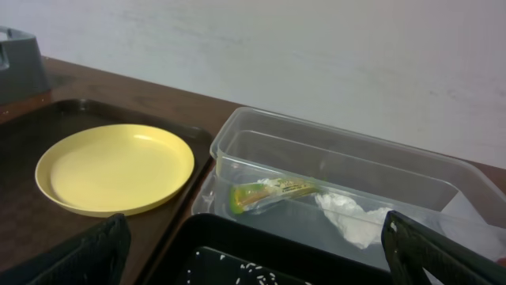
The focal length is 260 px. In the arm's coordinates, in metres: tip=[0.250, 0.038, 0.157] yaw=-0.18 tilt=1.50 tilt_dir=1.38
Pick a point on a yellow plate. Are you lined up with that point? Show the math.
Yellow plate: at (116, 169)
Where the gripper would land if lowered straight down: below the picture
Error right in the picture ≈ -0.162 m
Error up in the picture ≈ 0.216 m
Picture right, in the arm's axes = (cos(yaw), sin(yaw)) = (cos(-0.18), sin(-0.18)) = (0.984, -0.179)
Picture up, in the arm's axes = (-sin(yaw), cos(yaw)) = (0.179, 0.984)
Move = error right · picture right + error up · picture up = -0.162 · (0.984, -0.179) + 0.216 · (0.179, 0.984) = (-0.121, 0.242) m
Goal = tip + move = (0.250, 0.038) + (-0.121, 0.242) = (0.129, 0.280) m
Length of the move = √((-0.121)² + 0.242²) = 0.271 m
Lined up (within 0.02 m)? 0.271 ≥ 0.02, so no
